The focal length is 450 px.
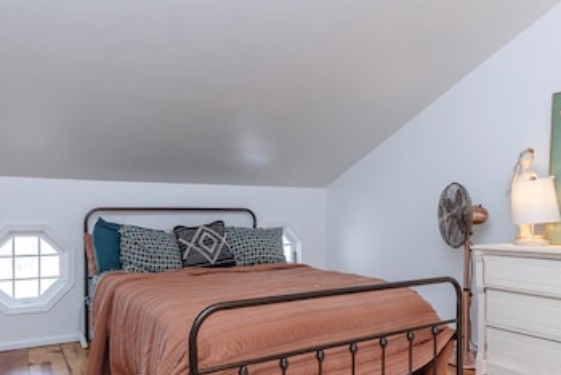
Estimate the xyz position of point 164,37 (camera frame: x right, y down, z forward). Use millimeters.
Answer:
(-674, -843, 2634)

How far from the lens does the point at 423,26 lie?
315cm

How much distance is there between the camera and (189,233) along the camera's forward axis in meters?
3.79

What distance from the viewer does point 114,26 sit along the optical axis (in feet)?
8.14

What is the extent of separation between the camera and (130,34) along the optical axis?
8.37ft

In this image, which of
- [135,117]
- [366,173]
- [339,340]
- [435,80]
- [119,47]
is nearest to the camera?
[339,340]

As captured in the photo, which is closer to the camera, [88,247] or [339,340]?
[339,340]

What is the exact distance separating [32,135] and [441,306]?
140 inches

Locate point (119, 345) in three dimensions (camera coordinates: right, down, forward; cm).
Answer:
(-94, 92, 247)

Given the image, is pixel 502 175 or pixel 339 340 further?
pixel 502 175

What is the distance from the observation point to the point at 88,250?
3527 millimetres

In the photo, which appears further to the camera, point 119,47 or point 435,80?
point 435,80

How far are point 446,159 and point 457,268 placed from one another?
2.92 feet

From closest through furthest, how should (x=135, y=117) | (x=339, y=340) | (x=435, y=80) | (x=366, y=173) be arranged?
(x=339, y=340), (x=135, y=117), (x=435, y=80), (x=366, y=173)

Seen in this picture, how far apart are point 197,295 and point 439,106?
8.73 feet

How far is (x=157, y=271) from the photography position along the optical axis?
3352mm

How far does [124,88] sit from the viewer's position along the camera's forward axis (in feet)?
9.56

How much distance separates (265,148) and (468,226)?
173cm

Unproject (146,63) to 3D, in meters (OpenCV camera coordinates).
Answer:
(-0.82, -0.74, 2.77)

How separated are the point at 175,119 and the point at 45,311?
192cm

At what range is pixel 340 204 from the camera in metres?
4.99

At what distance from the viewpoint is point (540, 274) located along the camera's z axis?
274 centimetres

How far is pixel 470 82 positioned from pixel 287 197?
2063mm
